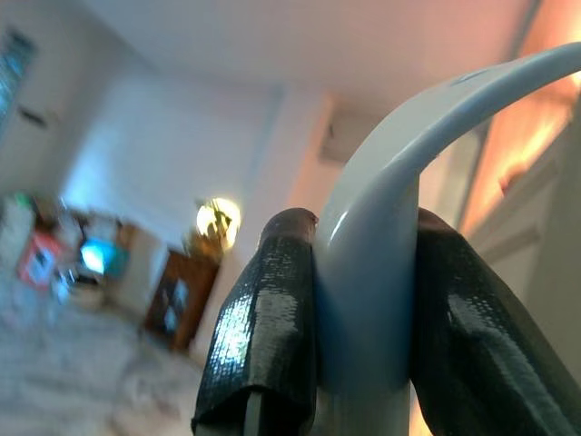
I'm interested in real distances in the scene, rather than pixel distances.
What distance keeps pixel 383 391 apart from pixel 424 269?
26 millimetres

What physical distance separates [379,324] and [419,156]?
0.103 ft

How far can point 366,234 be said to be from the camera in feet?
0.210

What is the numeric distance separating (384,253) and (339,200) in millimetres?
13

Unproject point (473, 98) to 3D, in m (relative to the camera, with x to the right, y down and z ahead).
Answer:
(0.030, -0.019, 0.061)

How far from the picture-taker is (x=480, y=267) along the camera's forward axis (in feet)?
0.207

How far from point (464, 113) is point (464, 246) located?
0.024 meters

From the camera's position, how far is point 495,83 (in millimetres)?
61

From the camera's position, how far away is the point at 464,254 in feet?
0.214

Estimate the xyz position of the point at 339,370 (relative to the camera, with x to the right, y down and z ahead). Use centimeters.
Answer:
(0.9, 3.1, 7.2)

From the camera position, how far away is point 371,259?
0.214 ft

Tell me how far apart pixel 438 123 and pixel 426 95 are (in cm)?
1.8

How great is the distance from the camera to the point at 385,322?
0.225ft

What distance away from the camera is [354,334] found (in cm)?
6.9

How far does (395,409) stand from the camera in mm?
75

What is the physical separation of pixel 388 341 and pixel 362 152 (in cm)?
3.8

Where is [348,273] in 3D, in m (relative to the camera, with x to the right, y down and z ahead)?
(0.010, 0.011, 0.066)

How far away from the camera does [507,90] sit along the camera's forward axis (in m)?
0.061
